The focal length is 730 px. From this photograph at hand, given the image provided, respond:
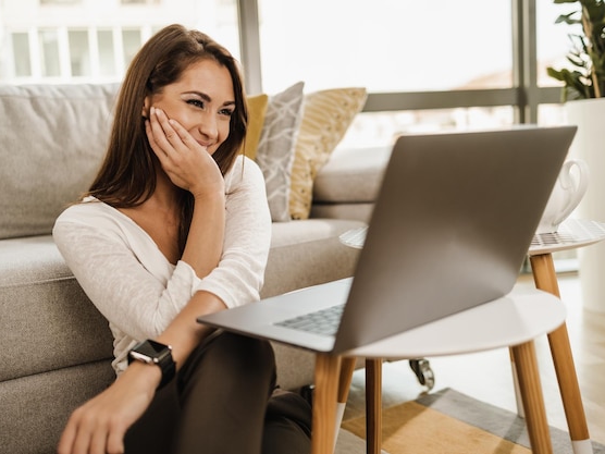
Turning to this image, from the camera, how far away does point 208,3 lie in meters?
2.94

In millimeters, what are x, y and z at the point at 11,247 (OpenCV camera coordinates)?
(-693, 49, 1739)

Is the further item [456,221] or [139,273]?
[139,273]

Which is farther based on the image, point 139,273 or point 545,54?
point 545,54

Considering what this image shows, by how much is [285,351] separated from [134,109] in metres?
0.76

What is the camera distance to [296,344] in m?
0.76

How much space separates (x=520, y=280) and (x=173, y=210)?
7.50ft

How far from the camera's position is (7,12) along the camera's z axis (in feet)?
8.60

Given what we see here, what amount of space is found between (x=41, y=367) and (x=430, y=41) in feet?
8.24

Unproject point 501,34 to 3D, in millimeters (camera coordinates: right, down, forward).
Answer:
(959, -930, 3493)

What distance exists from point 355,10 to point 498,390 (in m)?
1.90

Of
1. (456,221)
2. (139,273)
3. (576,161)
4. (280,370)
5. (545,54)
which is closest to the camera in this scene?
(456,221)

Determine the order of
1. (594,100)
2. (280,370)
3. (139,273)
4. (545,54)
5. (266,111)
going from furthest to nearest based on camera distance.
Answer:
(545,54) > (594,100) > (266,111) > (280,370) > (139,273)

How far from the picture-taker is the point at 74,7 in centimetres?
272

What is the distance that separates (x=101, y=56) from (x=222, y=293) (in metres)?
1.97

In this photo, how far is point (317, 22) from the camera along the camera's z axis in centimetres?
315

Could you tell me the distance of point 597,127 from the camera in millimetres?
2621

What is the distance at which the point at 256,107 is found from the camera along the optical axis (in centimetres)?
214

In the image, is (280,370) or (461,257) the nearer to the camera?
(461,257)

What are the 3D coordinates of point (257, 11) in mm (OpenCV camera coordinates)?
(-183, -871, 2938)

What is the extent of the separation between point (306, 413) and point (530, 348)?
37cm

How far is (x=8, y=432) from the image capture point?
1.44 meters

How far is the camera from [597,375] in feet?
6.68
